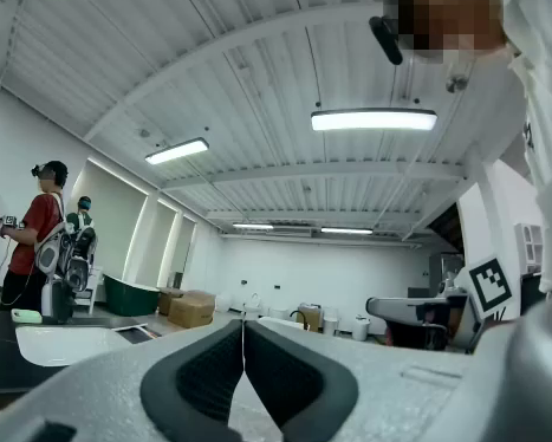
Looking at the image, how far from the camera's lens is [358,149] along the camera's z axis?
229.2cm

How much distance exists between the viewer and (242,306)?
16.618ft

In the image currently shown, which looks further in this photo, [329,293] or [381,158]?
[329,293]

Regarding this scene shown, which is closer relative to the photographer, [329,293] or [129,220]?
[129,220]

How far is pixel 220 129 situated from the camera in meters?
2.133

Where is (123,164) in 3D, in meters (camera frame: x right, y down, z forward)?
(-2.774, -1.117, 2.533)

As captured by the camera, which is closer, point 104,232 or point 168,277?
point 104,232

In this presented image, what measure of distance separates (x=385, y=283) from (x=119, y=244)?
6.644 m

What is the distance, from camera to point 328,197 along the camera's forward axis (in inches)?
142.13

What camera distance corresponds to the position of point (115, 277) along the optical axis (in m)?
2.630

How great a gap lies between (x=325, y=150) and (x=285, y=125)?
26.76 inches

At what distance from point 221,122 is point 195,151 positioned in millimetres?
501

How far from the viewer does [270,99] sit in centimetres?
173.2

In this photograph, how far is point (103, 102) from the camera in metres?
1.440

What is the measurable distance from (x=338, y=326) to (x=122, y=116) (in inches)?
255.81

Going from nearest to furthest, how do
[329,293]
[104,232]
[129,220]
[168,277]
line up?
1. [104,232]
2. [129,220]
3. [168,277]
4. [329,293]

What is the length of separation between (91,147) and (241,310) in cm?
563.4

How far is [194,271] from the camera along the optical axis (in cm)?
477.0

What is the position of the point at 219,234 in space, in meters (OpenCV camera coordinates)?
(-1.911, 0.454, 5.823)

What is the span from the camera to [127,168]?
261.7cm

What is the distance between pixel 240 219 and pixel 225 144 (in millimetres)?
2583

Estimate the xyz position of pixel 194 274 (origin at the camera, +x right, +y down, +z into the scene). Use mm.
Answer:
(-2383, 1598, 4766)

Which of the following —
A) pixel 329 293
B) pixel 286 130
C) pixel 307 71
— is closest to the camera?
pixel 307 71
